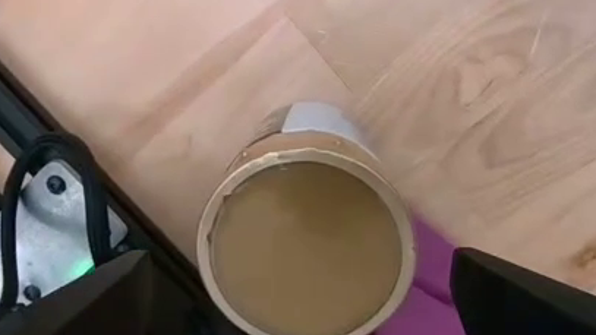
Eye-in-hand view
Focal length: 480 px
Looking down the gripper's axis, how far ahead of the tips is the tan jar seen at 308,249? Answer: approximately 20 millimetres
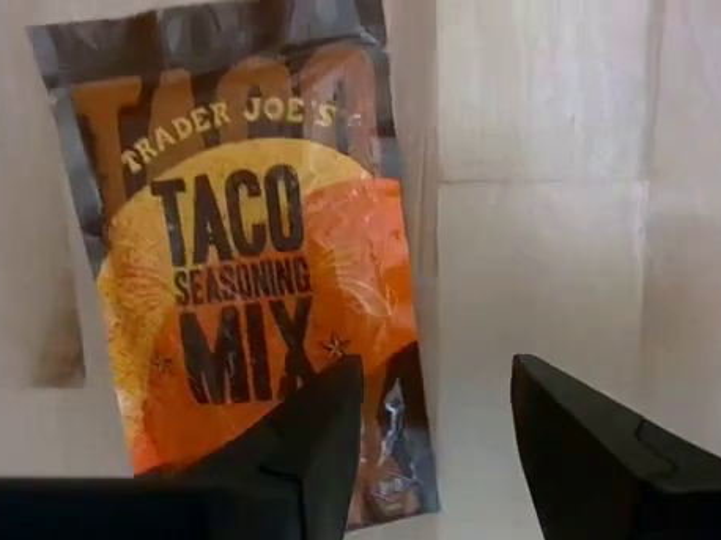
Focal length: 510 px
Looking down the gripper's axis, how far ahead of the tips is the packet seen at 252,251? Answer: approximately 12 millimetres
